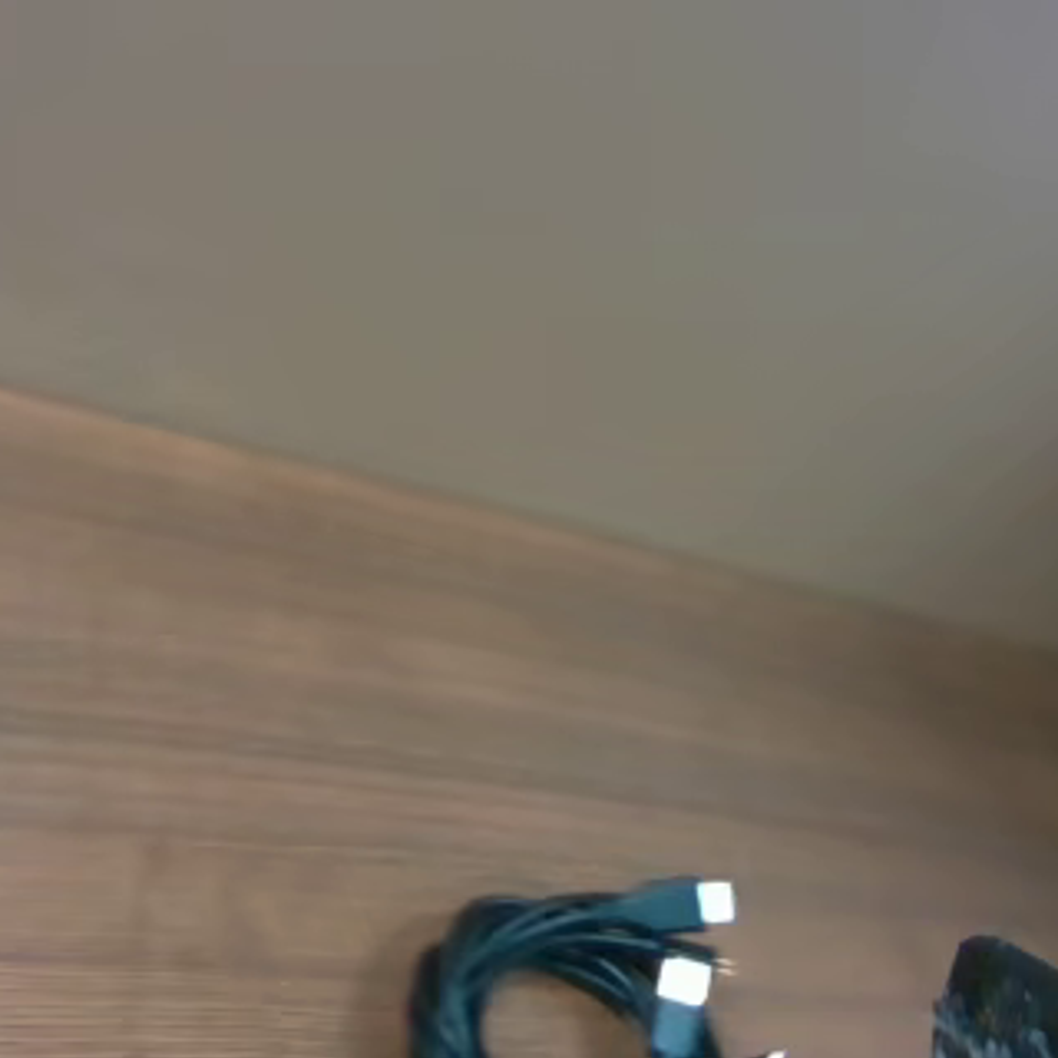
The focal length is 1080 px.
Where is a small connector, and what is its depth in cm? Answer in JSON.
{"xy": [679, 907], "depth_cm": 40.0}
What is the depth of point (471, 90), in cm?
51.5
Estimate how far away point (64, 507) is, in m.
0.507
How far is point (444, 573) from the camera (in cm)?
59.9
